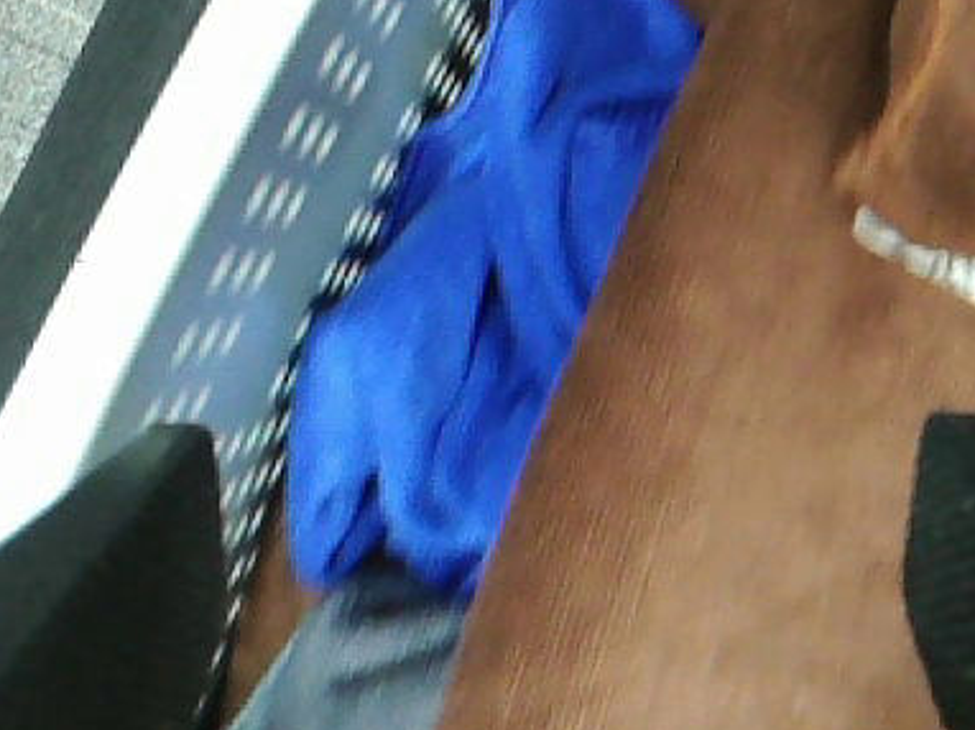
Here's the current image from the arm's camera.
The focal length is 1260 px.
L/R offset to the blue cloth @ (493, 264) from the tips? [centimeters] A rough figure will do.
left: 1

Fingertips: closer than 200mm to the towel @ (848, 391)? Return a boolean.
true

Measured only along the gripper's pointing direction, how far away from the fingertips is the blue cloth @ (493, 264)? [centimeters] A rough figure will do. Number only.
11

